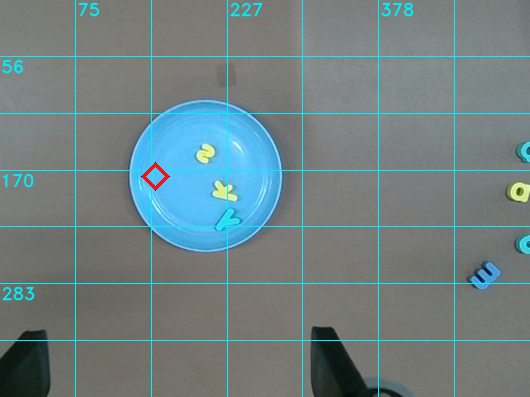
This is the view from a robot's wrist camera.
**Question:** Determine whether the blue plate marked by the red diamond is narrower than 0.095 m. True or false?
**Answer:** false

